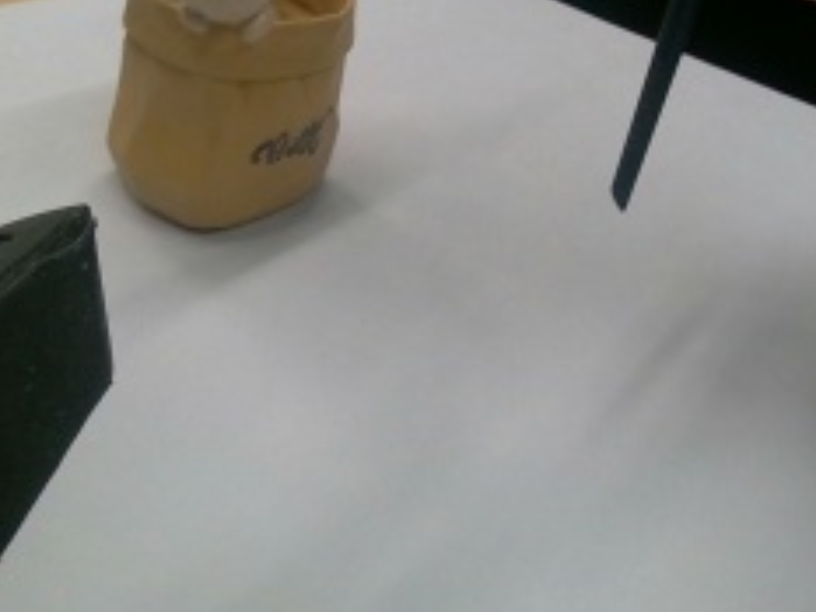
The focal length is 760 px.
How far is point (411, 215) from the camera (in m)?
0.305
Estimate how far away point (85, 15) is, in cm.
39.2
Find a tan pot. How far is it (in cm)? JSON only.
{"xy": [225, 120], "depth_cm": 24.5}
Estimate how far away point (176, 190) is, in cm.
25.7
